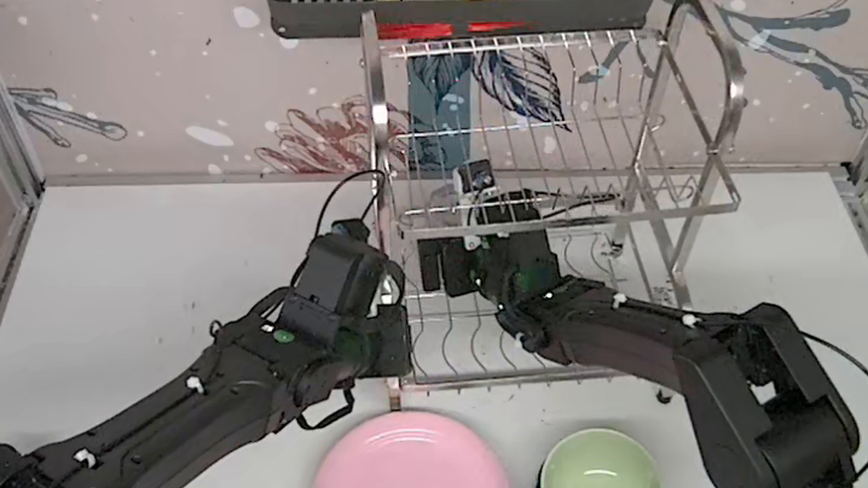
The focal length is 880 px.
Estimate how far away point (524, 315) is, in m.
0.83
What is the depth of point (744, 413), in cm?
60.1
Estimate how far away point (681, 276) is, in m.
0.93
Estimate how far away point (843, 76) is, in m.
1.17
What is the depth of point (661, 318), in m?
0.69
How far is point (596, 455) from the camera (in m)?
0.87
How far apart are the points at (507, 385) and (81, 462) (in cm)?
54.7
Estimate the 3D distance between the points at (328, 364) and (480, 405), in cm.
38.2
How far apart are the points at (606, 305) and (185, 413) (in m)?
0.38
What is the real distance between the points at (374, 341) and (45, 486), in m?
0.35
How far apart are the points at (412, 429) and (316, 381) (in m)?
0.32
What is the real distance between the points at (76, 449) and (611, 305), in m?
0.45
